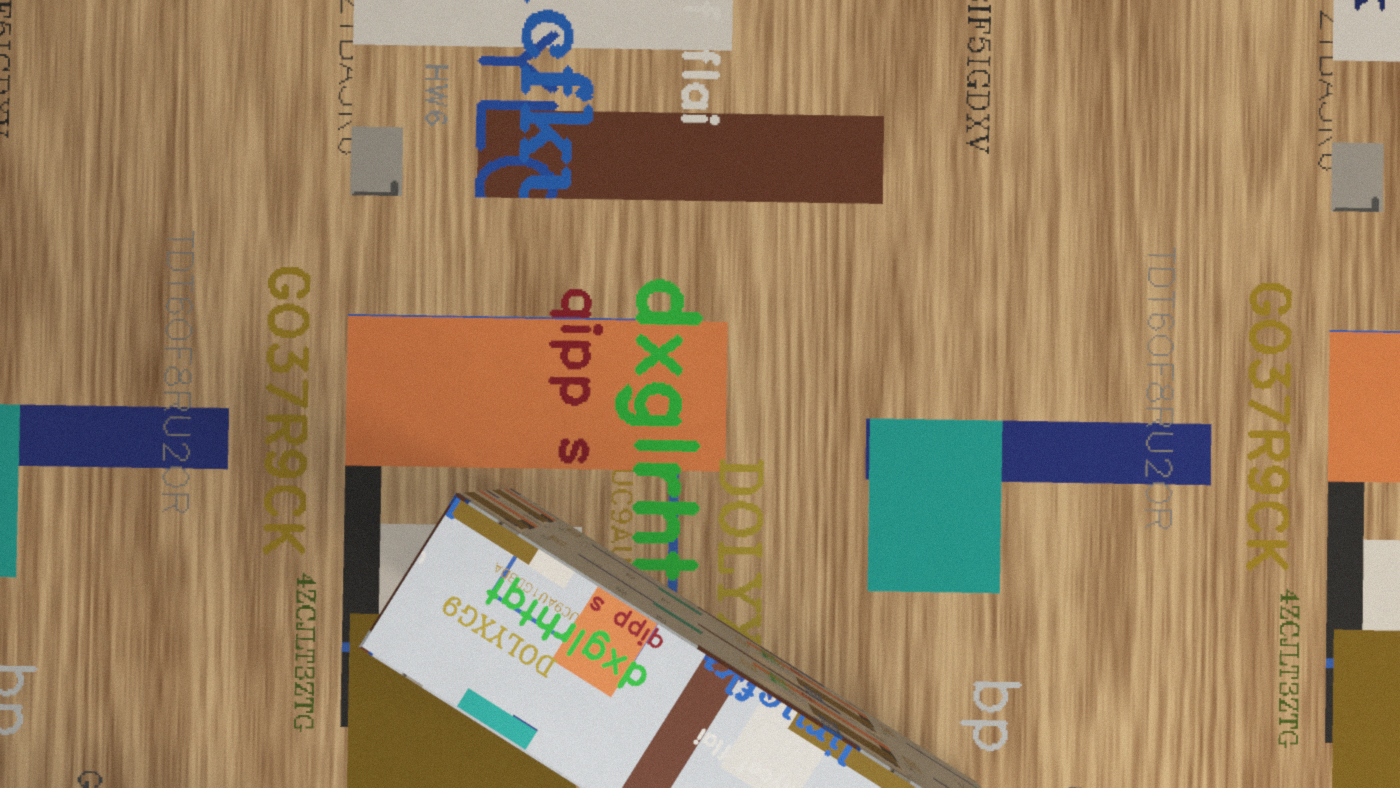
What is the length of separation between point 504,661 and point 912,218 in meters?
0.335

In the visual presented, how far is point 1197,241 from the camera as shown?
1176mm

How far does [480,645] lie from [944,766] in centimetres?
27.8

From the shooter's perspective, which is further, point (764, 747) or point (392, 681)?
point (392, 681)

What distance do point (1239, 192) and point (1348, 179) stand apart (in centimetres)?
4.0

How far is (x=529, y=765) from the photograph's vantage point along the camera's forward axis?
3.843 ft

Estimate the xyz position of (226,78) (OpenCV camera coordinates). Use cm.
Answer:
(-17.1, -11.4, 117.7)

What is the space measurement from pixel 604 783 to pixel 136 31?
1.335 feet

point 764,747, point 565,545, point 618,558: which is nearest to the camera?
point 764,747

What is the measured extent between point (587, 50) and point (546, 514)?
0.563 ft

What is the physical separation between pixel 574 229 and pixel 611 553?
0.119 m

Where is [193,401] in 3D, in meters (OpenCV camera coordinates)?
(-0.183, 0.003, 1.174)

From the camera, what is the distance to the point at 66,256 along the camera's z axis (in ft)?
3.857

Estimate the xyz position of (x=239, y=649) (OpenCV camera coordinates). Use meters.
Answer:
(-0.166, 0.092, 1.172)

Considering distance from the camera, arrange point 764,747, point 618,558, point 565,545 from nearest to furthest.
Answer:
point 764,747 < point 565,545 < point 618,558

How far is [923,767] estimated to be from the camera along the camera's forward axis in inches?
40.34

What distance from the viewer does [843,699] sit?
45.55 inches

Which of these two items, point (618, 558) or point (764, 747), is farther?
point (618, 558)

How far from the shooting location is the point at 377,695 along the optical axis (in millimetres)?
1172

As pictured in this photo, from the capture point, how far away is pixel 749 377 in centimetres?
117.5

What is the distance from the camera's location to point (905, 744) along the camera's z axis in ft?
3.638

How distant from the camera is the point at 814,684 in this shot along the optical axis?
1.130 meters

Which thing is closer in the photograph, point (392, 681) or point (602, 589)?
point (602, 589)
